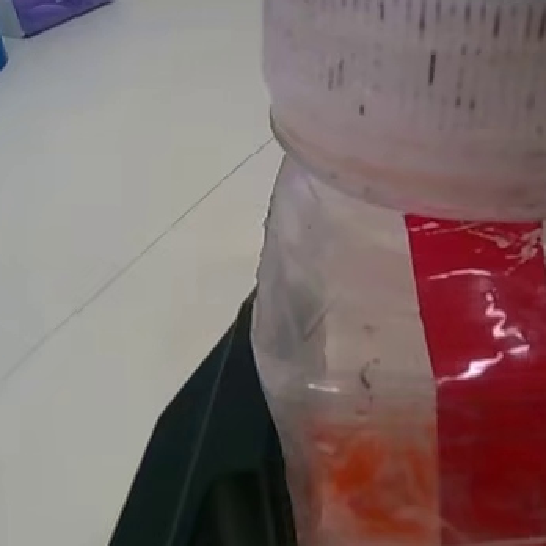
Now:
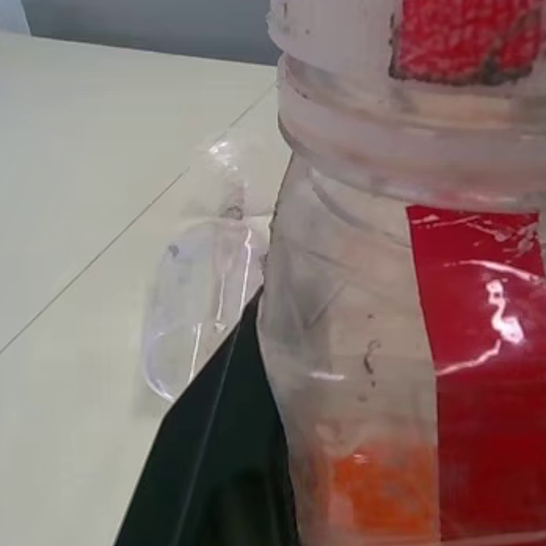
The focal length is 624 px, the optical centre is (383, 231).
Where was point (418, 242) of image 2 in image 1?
moved
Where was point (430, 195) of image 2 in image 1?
moved
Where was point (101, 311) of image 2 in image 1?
[243, 221]
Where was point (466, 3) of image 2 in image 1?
moved
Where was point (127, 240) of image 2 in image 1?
[266, 158]
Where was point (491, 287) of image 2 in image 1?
moved
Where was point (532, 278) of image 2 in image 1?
moved
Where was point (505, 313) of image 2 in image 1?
moved
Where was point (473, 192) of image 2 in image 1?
moved
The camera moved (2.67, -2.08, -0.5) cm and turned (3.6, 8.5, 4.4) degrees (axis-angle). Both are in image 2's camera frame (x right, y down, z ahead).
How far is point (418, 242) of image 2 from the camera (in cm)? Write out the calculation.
Same point in image 1: it moved, so can't triangulate
Depth by eye ≈ 6.0 cm
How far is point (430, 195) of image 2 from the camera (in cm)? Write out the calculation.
Same point in image 1: it moved, so can't triangulate
Depth by eye ≈ 6.0 cm
